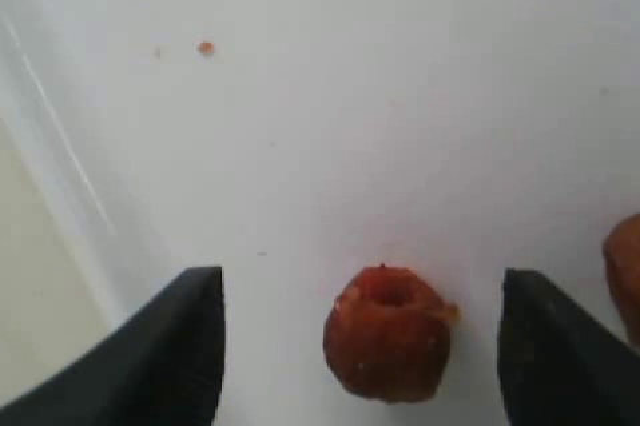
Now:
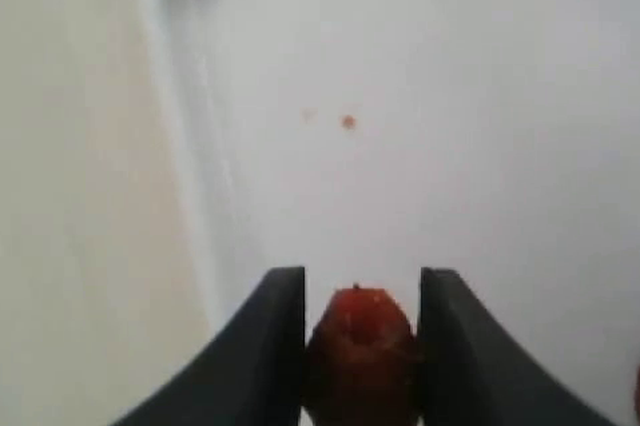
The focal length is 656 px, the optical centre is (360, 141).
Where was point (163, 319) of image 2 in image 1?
[79, 325]
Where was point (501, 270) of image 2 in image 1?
[424, 174]
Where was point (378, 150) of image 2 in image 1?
[249, 70]
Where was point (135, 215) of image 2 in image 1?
[12, 219]
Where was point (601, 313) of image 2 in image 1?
[550, 193]
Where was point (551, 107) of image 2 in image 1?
out of view
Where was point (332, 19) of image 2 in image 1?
out of view
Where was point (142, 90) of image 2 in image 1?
out of view
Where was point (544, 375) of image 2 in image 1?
on the gripper
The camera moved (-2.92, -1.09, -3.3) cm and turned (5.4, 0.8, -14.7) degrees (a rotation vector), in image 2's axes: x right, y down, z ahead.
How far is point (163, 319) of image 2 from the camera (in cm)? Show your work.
Match in image 1: (79, 325)
Lens distortion: small
Without the rotation = (79, 325) rotated by (-5.4, -0.8, 14.7) degrees = (14, 312)
Shift in x = 14 - 163 = -149 px
Pixels from centre = 14 - 360 = -346 px
Depth = (focal length · move right - pixels from centre · move ahead) / shift = (656 · (-2.92) - (-346) · (-3.3)) / (-149) = (-1915.52 - 1141.8) / (-149) = -3057.32 / (-149) = 20.5 cm
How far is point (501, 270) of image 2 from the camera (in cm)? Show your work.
Match in image 1: (424, 174)
Lens distortion: small
Without the rotation = (424, 174) rotated by (-5.4, -0.8, 14.7) degrees = (397, 250)
Shift in x = 397 - 501 = -104 px
Pixels from centre = 397 - 360 = 37 px
Depth = (focal length · move right - pixels from centre · move ahead) / shift = (656 · (-2.92) - 37 · (-3.3)) / (-104) = (-1915.52 - (-122.1)) / (-104) = -1793.42 / (-104) = 17.2 cm
